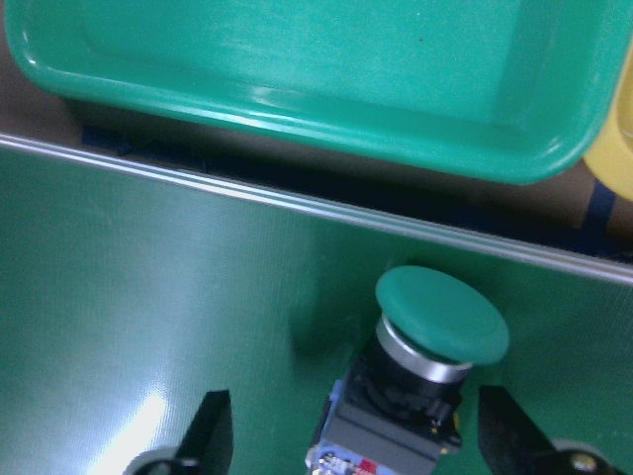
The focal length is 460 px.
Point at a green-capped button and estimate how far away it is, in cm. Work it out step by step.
Pixel: (438, 311)
Endpoints: (378, 282), (507, 347)
Apparent size = √((507 − 378)² + (347 − 282)²) = 144 px
True size ≈ 4.1 cm
Depth = focal length × true size ÷ apparent size = 460 × 4.1 ÷ 144 = 13.1 cm
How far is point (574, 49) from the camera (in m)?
0.170
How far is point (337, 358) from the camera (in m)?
0.163
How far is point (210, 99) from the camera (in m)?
0.192
